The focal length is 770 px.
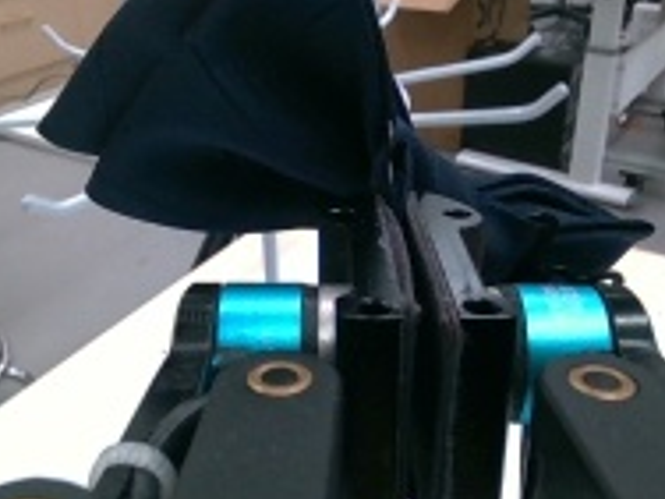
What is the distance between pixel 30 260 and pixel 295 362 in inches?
76.38

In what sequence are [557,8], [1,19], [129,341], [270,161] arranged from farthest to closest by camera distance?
[557,8] > [1,19] > [129,341] > [270,161]

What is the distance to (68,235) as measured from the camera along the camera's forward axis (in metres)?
1.975

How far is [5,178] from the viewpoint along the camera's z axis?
2280 mm

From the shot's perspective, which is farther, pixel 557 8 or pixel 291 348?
pixel 557 8

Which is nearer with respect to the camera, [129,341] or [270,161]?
[270,161]

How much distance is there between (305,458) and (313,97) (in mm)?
77

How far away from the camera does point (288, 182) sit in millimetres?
132

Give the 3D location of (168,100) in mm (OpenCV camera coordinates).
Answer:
(-28, -25, 127)

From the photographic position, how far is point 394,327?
0.081 meters

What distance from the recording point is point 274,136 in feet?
0.419

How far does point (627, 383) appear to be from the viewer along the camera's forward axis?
0.239ft

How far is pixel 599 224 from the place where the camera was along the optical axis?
0.146 m

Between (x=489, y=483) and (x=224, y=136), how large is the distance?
0.071 m

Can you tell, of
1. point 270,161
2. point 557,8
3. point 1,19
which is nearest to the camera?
point 270,161

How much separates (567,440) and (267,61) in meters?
0.080

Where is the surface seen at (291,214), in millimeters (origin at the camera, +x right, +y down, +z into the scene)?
(-7, -7, 140)

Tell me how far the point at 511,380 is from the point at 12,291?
182.5cm

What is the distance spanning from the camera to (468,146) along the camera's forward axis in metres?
2.301

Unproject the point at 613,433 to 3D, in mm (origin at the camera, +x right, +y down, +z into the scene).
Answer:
(24, 16, 66)

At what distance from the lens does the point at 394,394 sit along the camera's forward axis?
0.082 metres

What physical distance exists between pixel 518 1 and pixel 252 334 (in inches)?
98.77

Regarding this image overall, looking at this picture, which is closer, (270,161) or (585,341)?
(585,341)
